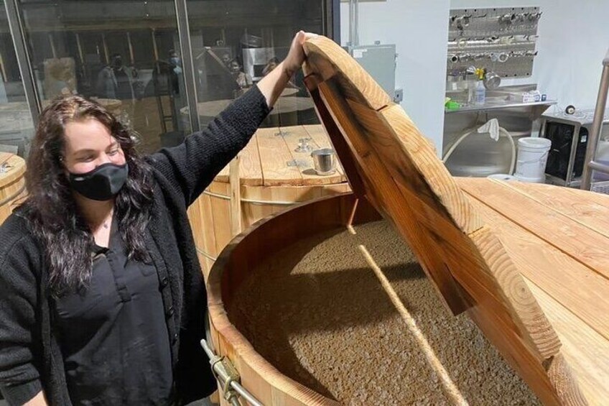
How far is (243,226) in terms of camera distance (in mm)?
2186

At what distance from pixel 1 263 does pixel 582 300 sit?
4.44ft

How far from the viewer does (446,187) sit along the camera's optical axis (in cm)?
50

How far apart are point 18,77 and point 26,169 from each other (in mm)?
2792

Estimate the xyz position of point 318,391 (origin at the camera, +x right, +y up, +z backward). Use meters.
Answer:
(0.03, -0.37, -0.88)

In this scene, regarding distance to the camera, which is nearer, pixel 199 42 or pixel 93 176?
pixel 93 176

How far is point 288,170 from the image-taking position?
2.16 metres

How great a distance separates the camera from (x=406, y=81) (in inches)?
148

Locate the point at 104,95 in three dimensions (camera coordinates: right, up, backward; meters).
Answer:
(-1.64, 0.89, -3.65)

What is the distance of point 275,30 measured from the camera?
3.68m

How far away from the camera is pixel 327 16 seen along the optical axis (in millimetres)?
3463

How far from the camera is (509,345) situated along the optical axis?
2.34 ft

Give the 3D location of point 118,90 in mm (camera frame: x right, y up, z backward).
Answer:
(-1534, 928, -3656)

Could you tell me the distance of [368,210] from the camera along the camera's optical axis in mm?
1614

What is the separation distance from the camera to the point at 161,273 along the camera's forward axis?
129cm

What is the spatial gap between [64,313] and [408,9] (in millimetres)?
3366

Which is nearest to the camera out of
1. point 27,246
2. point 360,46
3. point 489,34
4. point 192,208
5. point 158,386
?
point 27,246

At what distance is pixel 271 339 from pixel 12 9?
11.6 ft

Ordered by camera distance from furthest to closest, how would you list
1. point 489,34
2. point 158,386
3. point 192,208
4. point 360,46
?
point 489,34 → point 360,46 → point 192,208 → point 158,386

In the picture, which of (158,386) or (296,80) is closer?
(158,386)

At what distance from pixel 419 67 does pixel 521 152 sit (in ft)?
6.75

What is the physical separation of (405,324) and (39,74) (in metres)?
3.57
